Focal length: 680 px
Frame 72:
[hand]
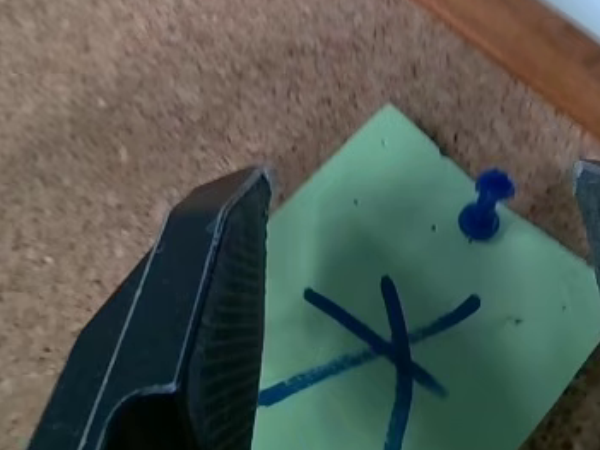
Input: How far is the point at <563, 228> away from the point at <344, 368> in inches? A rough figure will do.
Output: 2 in
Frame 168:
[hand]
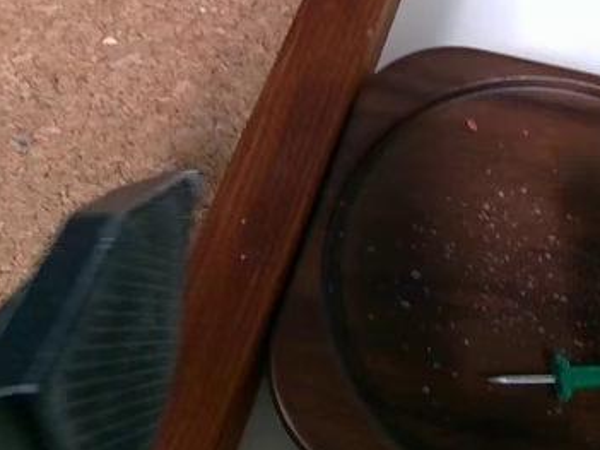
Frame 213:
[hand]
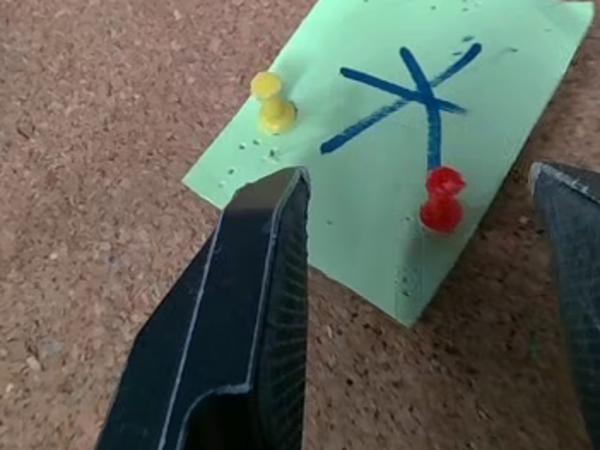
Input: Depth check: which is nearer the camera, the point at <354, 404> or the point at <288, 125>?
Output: The point at <354, 404>
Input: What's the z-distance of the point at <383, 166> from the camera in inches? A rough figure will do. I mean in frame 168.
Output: 5 in
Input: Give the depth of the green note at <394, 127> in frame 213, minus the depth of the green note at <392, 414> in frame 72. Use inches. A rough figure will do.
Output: 1 in
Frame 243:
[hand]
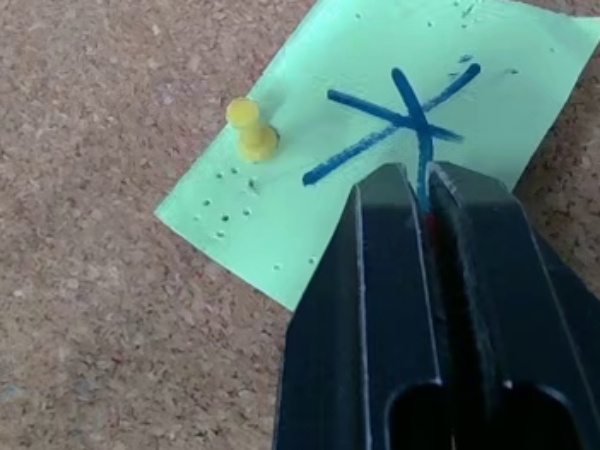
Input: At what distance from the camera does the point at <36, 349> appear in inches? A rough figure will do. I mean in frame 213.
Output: 5 in
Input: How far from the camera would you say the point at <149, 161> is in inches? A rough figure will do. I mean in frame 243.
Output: 5 in
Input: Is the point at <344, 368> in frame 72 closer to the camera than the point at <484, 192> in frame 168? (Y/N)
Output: Y
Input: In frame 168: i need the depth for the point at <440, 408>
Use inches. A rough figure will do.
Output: 5 in
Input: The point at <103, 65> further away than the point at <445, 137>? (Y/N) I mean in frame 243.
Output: Y
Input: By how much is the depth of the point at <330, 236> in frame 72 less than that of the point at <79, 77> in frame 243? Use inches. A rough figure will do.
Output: 1 in
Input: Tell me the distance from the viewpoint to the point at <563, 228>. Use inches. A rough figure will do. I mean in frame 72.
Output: 5 in
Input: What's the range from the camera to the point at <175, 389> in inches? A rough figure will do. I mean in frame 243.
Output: 4 in
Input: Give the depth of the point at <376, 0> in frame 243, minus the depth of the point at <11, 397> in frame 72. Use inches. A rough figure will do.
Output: 1 in
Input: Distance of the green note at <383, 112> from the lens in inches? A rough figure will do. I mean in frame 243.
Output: 5 in
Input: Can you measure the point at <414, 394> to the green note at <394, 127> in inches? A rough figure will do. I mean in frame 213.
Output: 2 in
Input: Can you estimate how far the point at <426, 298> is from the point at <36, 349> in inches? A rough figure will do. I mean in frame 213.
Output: 3 in
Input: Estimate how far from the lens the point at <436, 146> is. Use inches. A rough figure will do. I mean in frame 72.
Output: 5 in
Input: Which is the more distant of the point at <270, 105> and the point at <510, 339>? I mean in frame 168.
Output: The point at <270, 105>
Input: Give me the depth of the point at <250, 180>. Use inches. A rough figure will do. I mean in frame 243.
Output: 5 in
